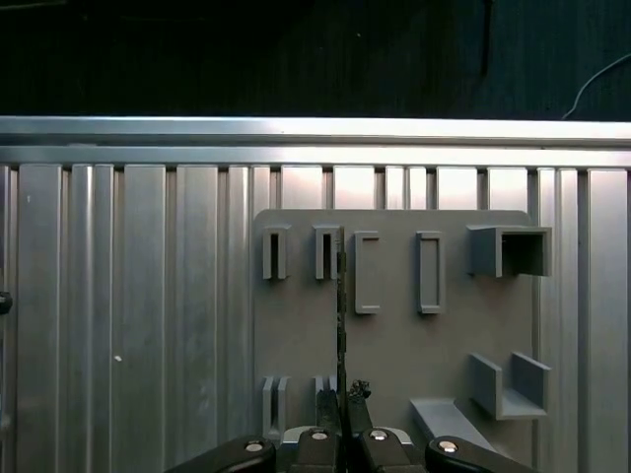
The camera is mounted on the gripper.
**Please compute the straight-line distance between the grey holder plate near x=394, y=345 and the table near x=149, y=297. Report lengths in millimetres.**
186 millimetres.

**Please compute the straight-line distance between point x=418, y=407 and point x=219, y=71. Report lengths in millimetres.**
1078 millimetres.

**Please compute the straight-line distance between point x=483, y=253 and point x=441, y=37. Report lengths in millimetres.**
1076 millimetres.

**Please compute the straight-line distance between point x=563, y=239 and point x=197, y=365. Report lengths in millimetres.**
295 millimetres.

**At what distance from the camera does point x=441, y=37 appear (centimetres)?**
112.6 centimetres.

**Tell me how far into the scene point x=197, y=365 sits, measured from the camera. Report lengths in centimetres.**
29.2 centimetres.

